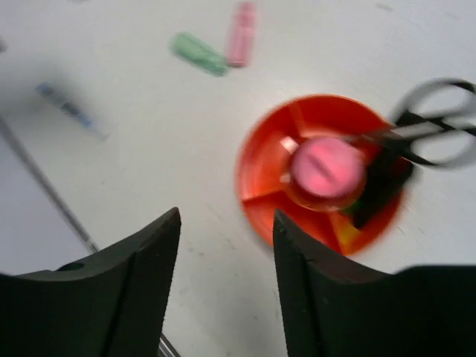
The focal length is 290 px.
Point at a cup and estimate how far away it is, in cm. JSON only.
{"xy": [256, 186], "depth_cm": 30.2}
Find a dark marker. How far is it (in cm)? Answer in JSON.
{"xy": [380, 186], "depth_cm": 24.7}
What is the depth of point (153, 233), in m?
0.108
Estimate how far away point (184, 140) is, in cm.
39.0
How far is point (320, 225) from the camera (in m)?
0.303
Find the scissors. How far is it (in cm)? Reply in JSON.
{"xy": [434, 130], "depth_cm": 22.6}
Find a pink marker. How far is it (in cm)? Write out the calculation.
Pixel: (242, 33)
Endpoints: (229, 32), (254, 36)
Size in the image = sqrt((254 - 229)^2 + (36 - 32)^2) = 25 px
True size: about 3.5 cm
Distance from the camera = focal length * true size / size in the image = 290 * 3.5 / 25 = 40.6 cm
